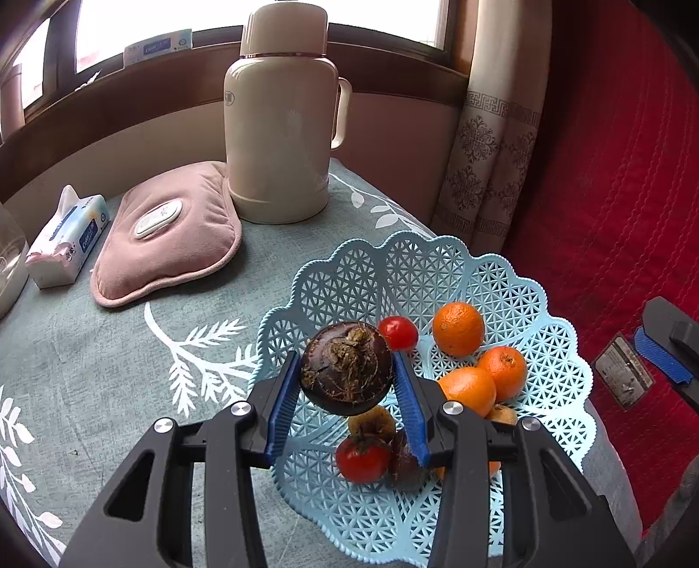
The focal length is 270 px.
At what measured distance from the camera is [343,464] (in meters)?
0.109

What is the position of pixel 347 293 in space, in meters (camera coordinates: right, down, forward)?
(0.000, 0.004, 0.185)

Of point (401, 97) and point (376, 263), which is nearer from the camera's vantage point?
point (376, 263)

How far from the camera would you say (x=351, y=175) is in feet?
1.319

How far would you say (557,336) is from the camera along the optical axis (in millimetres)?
156

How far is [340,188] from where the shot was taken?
35.3cm

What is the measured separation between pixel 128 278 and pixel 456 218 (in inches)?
33.83

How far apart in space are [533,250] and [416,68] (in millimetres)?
686

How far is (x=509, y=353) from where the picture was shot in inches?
6.12

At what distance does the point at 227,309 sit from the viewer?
196mm

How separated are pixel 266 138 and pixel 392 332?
20.9 centimetres

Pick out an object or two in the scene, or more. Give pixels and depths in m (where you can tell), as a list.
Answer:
- brown fruit (371, 421): 0.132 m
- tissue pack (65, 238)
- cream thermos (280, 113): 0.207 m
- dark purple-brown round fruit (346, 368): 0.104 m
- light blue lattice basket (458, 271): 0.203 m

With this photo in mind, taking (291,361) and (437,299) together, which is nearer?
(291,361)

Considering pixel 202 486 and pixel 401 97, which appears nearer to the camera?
pixel 202 486

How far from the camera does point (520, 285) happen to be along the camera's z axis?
0.182 meters

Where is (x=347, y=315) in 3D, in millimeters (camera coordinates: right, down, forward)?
(1, 19, 185)

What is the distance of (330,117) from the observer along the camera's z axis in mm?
242

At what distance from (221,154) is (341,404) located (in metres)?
0.494
